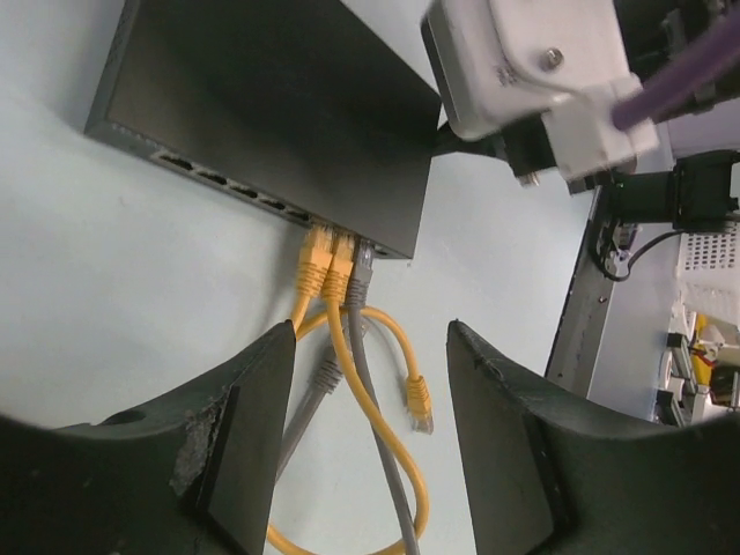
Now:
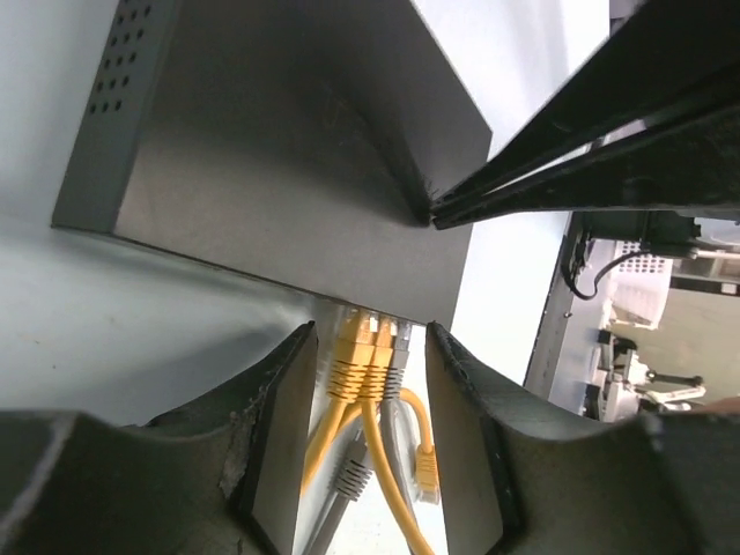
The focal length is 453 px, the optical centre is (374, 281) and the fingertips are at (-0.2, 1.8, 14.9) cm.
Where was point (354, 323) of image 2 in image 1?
[312, 232]
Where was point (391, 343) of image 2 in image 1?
[351, 257]
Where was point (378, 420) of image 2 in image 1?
[345, 324]
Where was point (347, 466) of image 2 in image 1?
[323, 364]
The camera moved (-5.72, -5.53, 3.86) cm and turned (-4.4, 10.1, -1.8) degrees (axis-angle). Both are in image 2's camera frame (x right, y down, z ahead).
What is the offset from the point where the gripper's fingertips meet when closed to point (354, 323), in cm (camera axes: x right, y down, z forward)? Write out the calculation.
Same point in image 1: (312, 232)
Lens distortion: small
Without the rotation = (312, 232) rotated by (4.4, -10.1, 1.8) degrees = (229, 190)
Disparity in y = 190 - 323 = -133 px
Pixels from centre = 190 - 281 = -91 px
Depth = (focal length * move down - pixels from centre * move ahead) / disparity = (453 * (-5.53) - (-91) * 3.86) / (-133) = (-2505.09 - (-351.26)) / (-133) = -2153.83 / (-133) = 16.2 cm
Right of the camera = (x - centre x) * depth / focal length = (354 - 374) * 16.2 / 453 = -0.7 cm
Down from the camera = (y - centre y) * depth / focal length = (323 - 281) * 16.2 / 453 = 1.5 cm
From the fingertips = (right, down, depth) - fingertips = (-0.7, 1.5, 16.2) - (-0.2, 1.8, 14.9) = (-0.5, -0.3, 1.3) cm
Is that point where the fingertips would close? maybe
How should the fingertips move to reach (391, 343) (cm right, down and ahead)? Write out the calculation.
Same point in image 1: (351, 257)
Lens distortion: small
Without the rotation = (351, 257) rotated by (4.4, -10.1, 1.8) degrees = (270, 219)
Disparity in y = 219 - 343 = -124 px
Pixels from centre = 219 - 281 = -62 px
Depth = (focal length * move down - pixels from centre * move ahead) / disparity = (453 * (-5.53) - (-62) * 3.86) / (-124) = (-2505.09 - (-239.32)) / (-124) = -2265.77 / (-124) = 18.3 cm
Right of the camera = (x - centre x) * depth / focal length = (391 - 374) * 18.3 / 453 = 0.7 cm
Down from the camera = (y - centre y) * depth / focal length = (343 - 281) * 18.3 / 453 = 2.5 cm
From the fingertips = (right, down, depth) - fingertips = (0.7, 2.5, 18.3) - (-0.2, 1.8, 14.9) = (0.9, 0.7, 3.4) cm
Is that point where the fingertips would close? no
